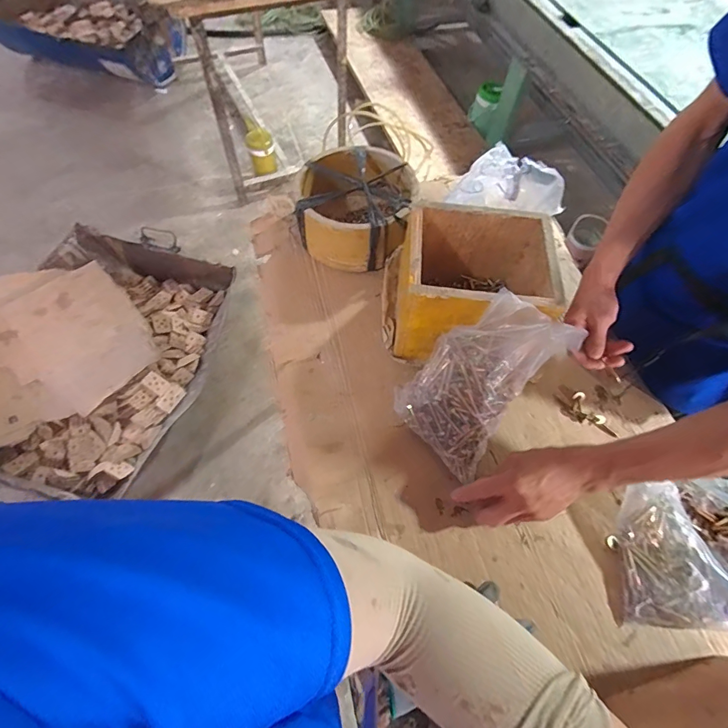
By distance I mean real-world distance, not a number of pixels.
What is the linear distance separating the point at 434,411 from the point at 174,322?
126.9cm

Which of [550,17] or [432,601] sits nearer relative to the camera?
[432,601]

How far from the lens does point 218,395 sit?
4.890 ft

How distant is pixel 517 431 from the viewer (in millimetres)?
631

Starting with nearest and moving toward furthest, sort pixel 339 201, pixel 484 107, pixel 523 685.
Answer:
pixel 523 685 → pixel 339 201 → pixel 484 107

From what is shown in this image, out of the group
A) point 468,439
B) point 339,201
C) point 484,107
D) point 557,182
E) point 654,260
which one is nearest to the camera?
point 468,439

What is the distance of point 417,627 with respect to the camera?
23.0cm

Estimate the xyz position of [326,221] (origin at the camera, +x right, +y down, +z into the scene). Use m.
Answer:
(-0.064, -0.242, 0.681)

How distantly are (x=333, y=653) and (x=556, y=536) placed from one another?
0.471 meters

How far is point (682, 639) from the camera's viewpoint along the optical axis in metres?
0.509

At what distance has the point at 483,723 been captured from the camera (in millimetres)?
217

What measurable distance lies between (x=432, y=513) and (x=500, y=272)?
1.398ft

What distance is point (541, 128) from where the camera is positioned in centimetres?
226.1

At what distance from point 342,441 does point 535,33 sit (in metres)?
2.203

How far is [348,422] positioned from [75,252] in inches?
58.21

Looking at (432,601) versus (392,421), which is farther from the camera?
(392,421)

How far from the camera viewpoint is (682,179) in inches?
23.16

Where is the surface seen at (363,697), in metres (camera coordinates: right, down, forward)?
(0.000, 0.384, 0.462)

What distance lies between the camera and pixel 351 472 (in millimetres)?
584

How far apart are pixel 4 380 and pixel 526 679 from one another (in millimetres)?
1630

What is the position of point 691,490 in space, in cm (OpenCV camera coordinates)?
(46.9, 18.1, 57.4)

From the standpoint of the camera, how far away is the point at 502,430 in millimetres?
631

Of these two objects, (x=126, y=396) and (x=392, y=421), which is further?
(x=126, y=396)
